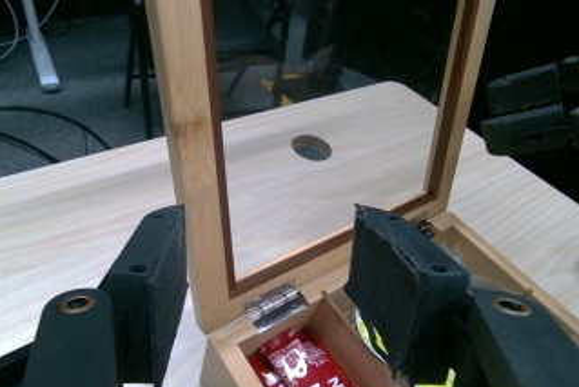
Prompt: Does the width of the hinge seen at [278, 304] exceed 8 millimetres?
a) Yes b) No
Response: a) Yes

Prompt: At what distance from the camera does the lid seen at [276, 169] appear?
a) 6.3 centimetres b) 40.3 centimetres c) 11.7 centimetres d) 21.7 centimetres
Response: d) 21.7 centimetres

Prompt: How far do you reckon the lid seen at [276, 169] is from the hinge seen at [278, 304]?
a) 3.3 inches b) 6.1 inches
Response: a) 3.3 inches

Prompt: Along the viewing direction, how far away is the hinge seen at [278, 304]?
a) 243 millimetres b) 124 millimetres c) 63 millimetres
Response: a) 243 millimetres

